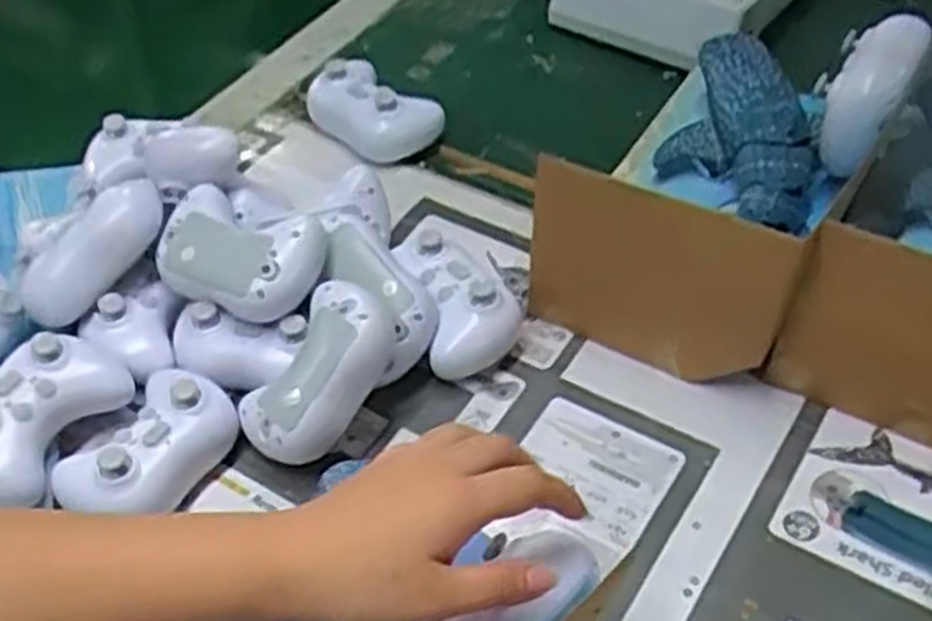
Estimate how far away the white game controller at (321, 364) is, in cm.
57.5
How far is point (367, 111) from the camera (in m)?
0.756
